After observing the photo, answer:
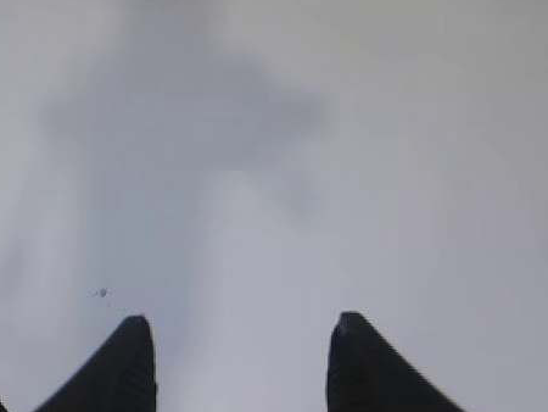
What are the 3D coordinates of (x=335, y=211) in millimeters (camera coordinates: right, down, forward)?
(39, 3, 381)

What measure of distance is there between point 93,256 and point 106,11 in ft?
0.508

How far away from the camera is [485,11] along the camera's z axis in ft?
1.317

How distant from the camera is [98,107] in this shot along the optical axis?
37.1cm

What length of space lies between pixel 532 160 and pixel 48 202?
30.9 centimetres

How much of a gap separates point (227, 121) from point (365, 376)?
30.0cm

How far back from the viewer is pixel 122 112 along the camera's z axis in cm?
37.2

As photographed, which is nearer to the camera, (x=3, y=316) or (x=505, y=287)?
(x=3, y=316)

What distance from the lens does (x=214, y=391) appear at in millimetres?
365

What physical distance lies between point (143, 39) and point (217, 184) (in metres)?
0.104

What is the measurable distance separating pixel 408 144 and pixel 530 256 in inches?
4.13

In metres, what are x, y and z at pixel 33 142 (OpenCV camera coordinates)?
(-0.149, -0.040, 0.365)

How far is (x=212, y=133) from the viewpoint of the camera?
377mm

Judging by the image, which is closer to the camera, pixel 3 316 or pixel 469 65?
pixel 3 316

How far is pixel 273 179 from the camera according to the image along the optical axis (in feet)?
1.242

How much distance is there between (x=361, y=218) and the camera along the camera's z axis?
0.382m

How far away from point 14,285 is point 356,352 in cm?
31.1

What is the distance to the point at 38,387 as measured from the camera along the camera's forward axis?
0.355 metres

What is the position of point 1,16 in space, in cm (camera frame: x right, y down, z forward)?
(-17.0, -11.9, 36.9)

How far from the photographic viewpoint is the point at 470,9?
1.314 feet
